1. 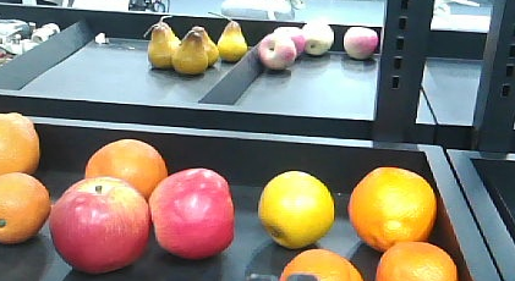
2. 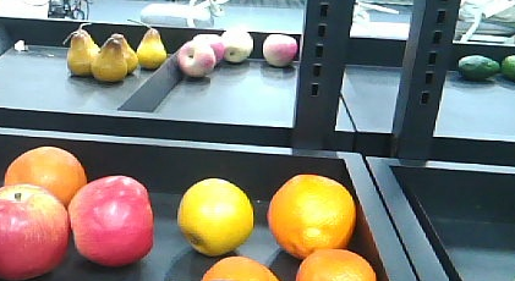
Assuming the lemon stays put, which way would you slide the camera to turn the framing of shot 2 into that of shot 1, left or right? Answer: Left.
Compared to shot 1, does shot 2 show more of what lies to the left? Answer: No.
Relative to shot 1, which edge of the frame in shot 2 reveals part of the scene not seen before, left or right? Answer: Right.
